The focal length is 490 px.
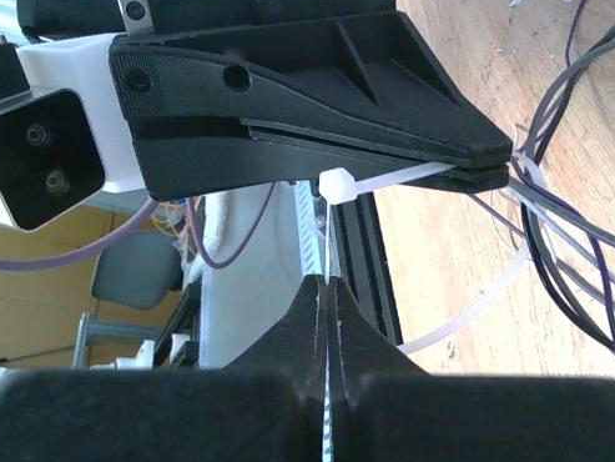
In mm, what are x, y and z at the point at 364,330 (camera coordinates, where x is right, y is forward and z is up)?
(12, 98, -20)

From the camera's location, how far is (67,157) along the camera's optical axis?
0.526 ft

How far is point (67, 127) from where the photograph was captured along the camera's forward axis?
0.16 m

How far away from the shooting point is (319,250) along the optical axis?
1.592ft

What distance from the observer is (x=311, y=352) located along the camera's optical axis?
87mm

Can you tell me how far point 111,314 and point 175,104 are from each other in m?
2.67

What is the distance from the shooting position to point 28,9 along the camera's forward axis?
0.21 metres

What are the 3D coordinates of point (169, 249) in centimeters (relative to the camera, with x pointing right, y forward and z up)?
(-45.1, 164.2, -5.9)

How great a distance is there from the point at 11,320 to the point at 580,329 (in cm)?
269.5

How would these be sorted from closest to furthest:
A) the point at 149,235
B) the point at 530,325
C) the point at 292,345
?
the point at 292,345
the point at 530,325
the point at 149,235

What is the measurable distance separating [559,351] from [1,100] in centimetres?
25.2

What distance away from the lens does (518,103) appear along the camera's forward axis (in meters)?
0.29

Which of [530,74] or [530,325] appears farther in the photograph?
[530,74]

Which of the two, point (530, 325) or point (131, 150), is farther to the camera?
point (530, 325)

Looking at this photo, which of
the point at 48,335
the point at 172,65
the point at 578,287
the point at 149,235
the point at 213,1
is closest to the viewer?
the point at 172,65

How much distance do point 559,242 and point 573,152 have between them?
49 millimetres

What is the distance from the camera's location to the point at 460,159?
12.0cm

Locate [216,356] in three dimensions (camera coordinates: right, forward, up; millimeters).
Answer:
(-130, 715, -180)

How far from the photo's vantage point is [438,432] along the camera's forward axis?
3.0 centimetres

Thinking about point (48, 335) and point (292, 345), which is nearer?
point (292, 345)

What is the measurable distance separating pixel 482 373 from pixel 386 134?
0.20 m

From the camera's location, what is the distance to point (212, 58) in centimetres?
14.4

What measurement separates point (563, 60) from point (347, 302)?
23.3cm
